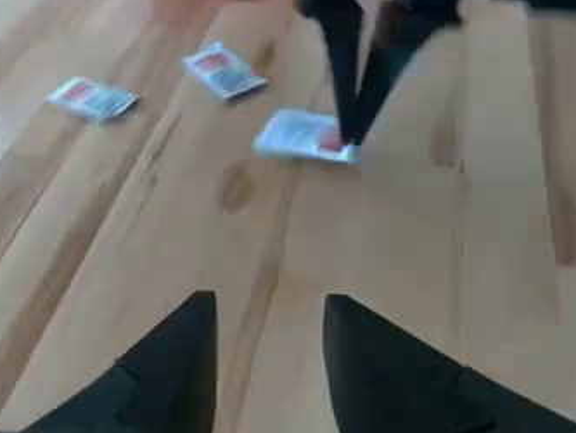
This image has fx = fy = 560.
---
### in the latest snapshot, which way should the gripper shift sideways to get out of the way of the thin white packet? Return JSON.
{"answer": "right"}

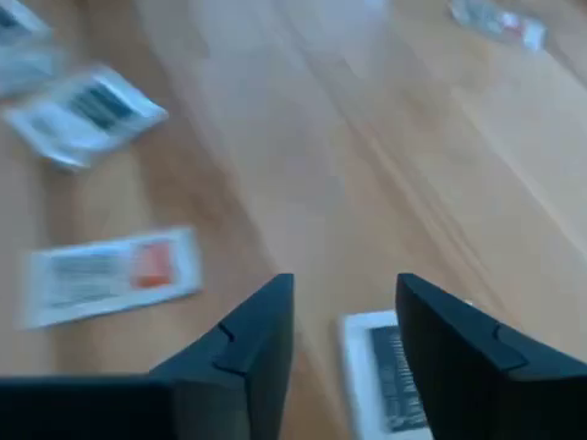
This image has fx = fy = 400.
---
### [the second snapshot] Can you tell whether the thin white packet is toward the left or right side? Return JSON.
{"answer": "left"}

